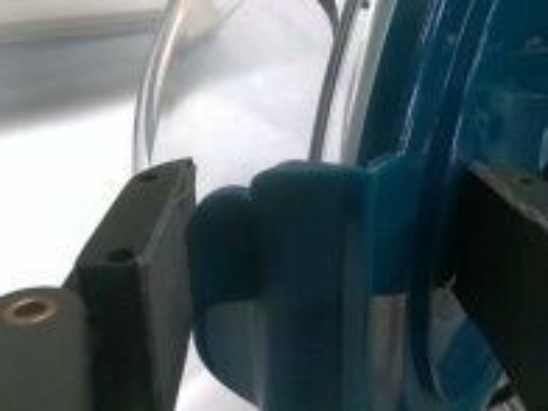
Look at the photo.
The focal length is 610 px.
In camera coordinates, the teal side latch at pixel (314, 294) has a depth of 98 millimetres.
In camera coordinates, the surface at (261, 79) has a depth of 119 millimetres.
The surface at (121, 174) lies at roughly 292 millimetres from the camera.
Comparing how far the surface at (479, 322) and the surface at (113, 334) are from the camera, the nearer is the surface at (113, 334).
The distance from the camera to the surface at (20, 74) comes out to 292 millimetres.
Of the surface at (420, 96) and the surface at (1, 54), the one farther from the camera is the surface at (1, 54).
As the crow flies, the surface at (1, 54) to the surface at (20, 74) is 13 millimetres.
